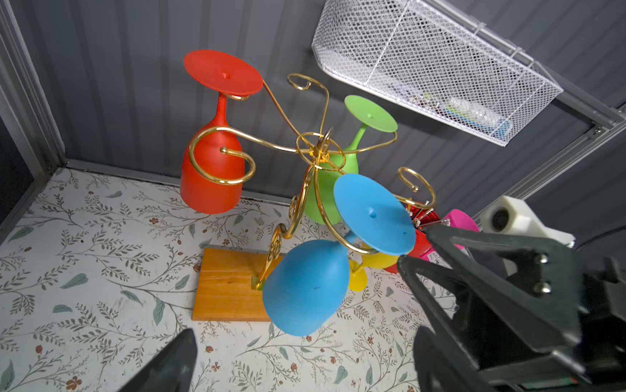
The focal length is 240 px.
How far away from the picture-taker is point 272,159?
0.584m

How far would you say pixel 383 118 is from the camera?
0.318 m

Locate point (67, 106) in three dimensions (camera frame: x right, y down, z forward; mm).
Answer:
(-447, -152, 428)

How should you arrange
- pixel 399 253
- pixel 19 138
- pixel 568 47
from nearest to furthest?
pixel 399 253, pixel 19 138, pixel 568 47

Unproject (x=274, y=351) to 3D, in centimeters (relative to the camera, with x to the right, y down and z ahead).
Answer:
(-6.7, 25.2, 41.2)

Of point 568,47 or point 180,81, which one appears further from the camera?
point 568,47

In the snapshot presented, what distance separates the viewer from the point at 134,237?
0.433m

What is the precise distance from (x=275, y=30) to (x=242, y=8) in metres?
0.055

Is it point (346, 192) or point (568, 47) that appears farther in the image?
point (568, 47)

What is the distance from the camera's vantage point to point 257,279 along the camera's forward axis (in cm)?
45.2

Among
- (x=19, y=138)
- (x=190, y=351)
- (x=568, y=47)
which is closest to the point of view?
(x=190, y=351)

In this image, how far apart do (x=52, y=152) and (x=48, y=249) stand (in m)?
0.205

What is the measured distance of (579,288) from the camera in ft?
0.454

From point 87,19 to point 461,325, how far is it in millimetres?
575

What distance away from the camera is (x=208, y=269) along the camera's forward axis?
433mm

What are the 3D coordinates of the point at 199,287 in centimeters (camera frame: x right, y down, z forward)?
(-19.6, 14.7, 40.6)

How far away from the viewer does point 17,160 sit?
0.419 metres

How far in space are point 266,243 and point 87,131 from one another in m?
0.413

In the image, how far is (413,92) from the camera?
1.302 ft

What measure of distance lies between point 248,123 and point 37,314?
43.0 centimetres

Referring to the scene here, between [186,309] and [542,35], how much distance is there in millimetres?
778

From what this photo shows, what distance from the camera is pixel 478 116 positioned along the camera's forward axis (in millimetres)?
430

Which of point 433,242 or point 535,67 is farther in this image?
point 535,67
